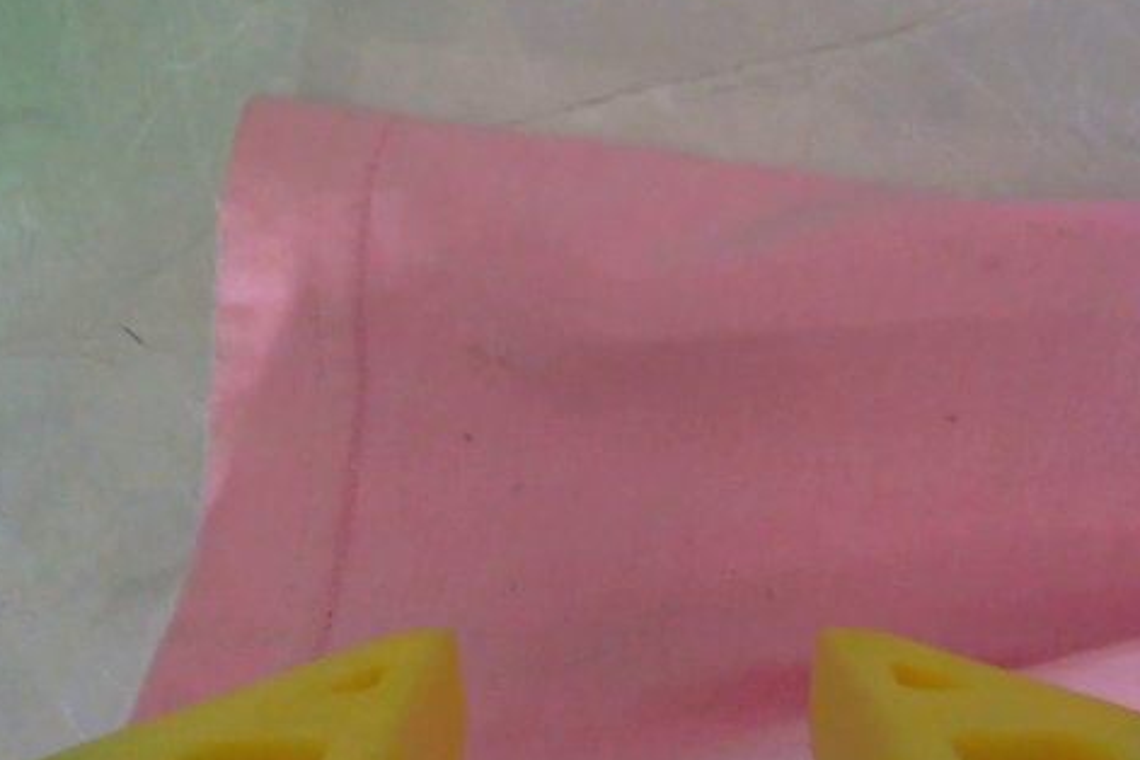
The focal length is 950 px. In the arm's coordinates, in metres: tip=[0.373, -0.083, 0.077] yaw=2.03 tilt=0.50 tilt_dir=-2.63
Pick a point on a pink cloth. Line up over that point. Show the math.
Pink cloth: pixel (623, 415)
Spot straight below the gripper: (644, 560)
Gap right in the image ≈ -0.003 m
Gap up in the image ≈ 0.023 m
Image right, in the arm's axes = (cos(yaw), sin(yaw)) = (cos(2.03), sin(2.03)) = (-0.443, 0.896)
Image up, in the arm's axes = (-sin(yaw), cos(yaw)) = (-0.896, -0.443)
Move = gap right × image right + gap up × image up = -0.003 × (-0.443, 0.896) + 0.023 × (-0.896, -0.443) = (-0.019, -0.013) m
New position = tip + move = (0.373, -0.083) + (-0.019, -0.013) = (0.354, -0.096) m
Length of the move = √((-0.019)² + (-0.013)²) = 0.023 m
Lined up before moving (within 0.02 m)? 0.023 ≥ 0.02, so no
